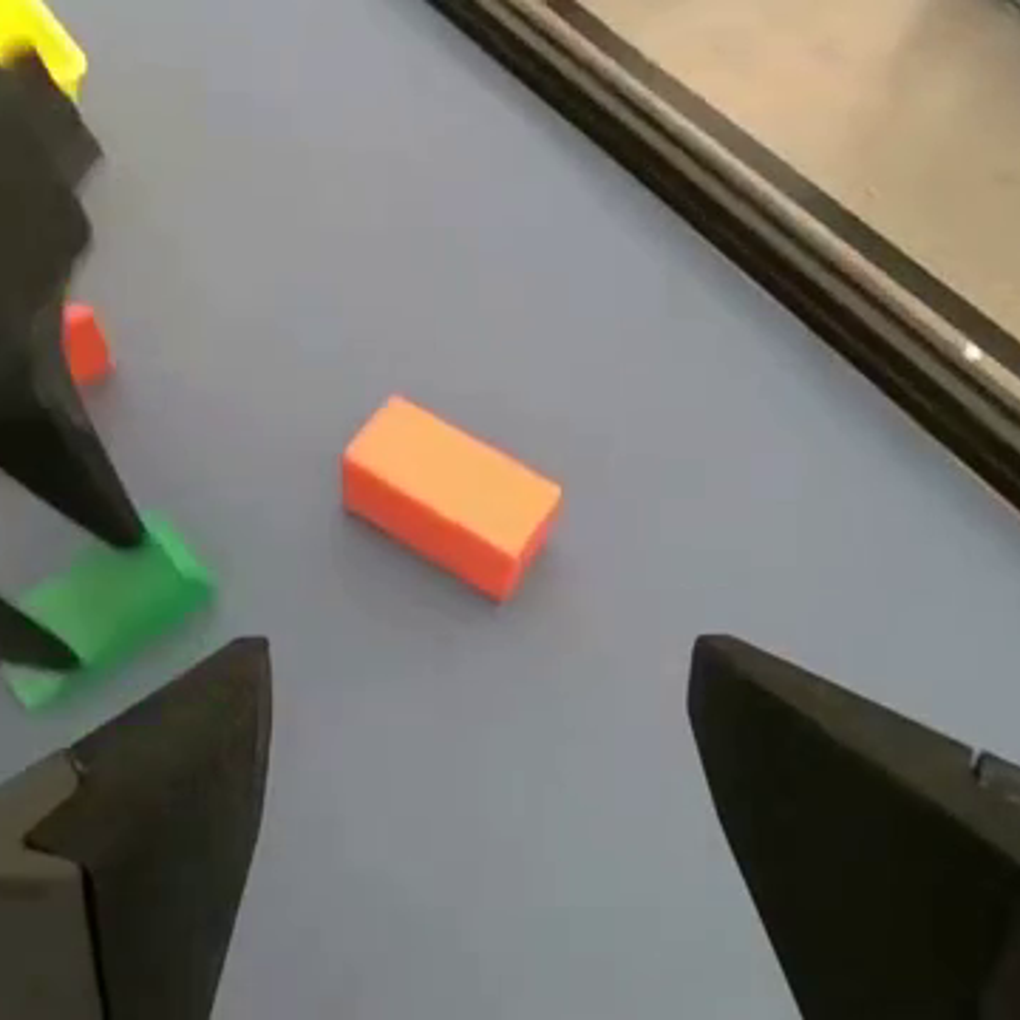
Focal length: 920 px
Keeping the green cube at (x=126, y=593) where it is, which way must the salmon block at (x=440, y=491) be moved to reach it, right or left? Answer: left
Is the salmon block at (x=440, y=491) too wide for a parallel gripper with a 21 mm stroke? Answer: Yes.
